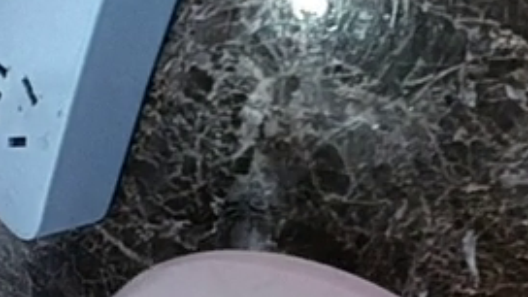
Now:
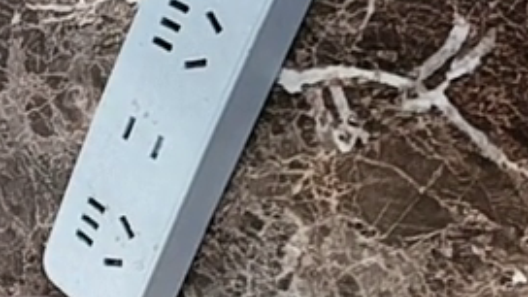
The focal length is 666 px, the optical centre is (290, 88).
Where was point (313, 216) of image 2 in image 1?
[276, 62]
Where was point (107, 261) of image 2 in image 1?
[11, 140]
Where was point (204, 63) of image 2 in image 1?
out of view
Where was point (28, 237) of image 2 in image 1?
out of view
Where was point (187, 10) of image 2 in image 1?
out of view
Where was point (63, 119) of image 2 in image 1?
out of view
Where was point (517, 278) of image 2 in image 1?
out of view
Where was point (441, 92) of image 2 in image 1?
out of view
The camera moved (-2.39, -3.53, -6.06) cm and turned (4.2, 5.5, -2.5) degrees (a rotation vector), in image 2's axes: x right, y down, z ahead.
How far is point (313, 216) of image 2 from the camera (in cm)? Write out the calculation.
Same point in image 1: (276, 62)
Lens distortion: small
Without the rotation = (276, 62) rotated by (-4.2, -5.5, 2.5) degrees = (212, 109)
Shift in y = 109 - 216 = -107 px
Pixels from centre = 109 - 88 = 21 px
Depth = (focal length * move down - pixels from centre * move ahead) / shift = (666 * (-3.53) - 21 * (-6.06)) / (-107) = (-2350.98 - (-127.26)) / (-107) = -2223.72 / (-107) = 20.8 cm
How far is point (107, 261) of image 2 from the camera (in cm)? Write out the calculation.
Same point in image 1: (11, 140)
Lens distortion: too large to triangulate
Estimated depth: about 20.4 cm
